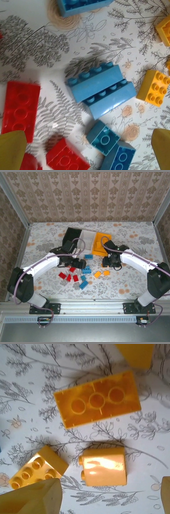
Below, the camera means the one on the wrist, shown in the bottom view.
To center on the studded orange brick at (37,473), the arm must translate left.
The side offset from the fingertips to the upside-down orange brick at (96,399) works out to 0.011 m to the left.
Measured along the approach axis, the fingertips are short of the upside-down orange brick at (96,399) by 0.064 m.
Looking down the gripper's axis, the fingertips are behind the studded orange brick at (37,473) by 0.058 m.
